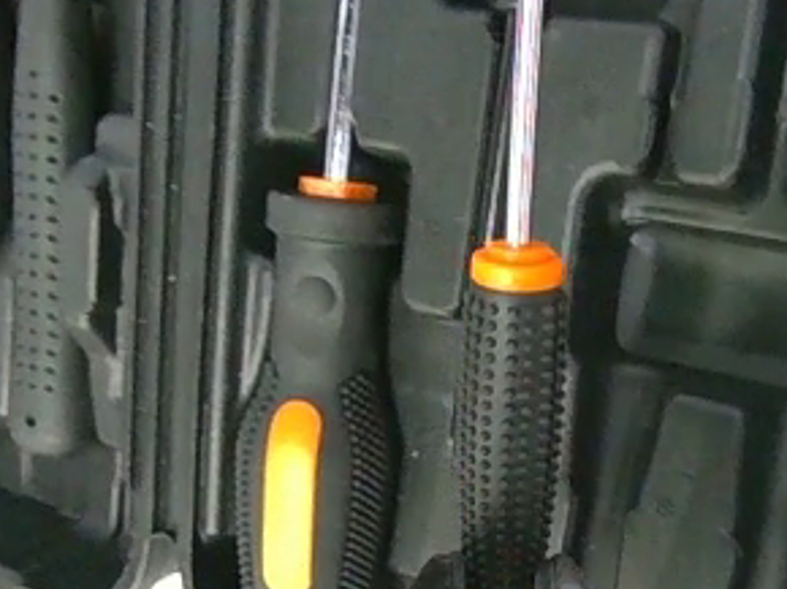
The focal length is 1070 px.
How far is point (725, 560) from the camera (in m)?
0.17
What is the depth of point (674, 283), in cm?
18.2
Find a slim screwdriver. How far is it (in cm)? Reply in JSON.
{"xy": [52, 42], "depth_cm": 23.2}
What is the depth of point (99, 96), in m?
0.24
